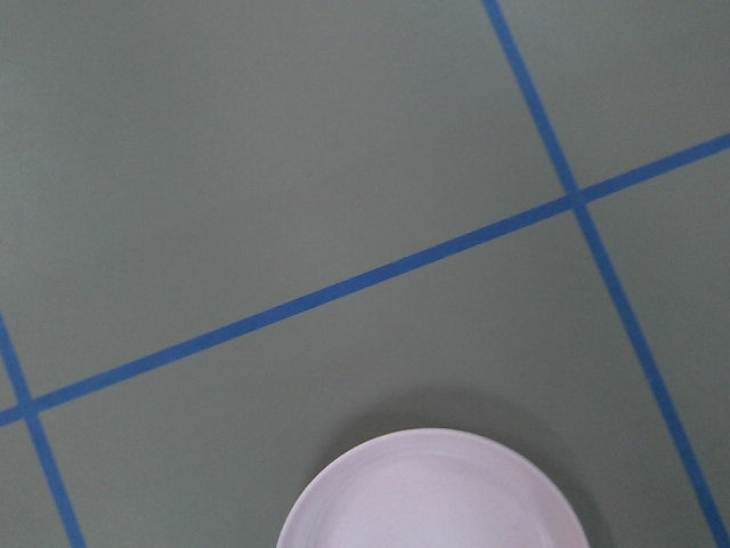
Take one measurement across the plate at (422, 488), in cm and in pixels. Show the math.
True span ≈ 16.3 cm
Opposite edges: (307, 488), (557, 488)
Apparent span = 557 - 307 = 250 px
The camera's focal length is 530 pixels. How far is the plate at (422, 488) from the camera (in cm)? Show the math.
Distance = focal length * true span / apparent span = 530 * 16.3 / 250 = 34.6 cm
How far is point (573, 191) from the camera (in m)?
0.357
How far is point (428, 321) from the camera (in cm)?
35.4
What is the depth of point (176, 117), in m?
0.356
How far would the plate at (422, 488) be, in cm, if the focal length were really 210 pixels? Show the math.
Distance = focal length * true span / apparent span = 210 * 16.3 / 250 = 13.7 cm
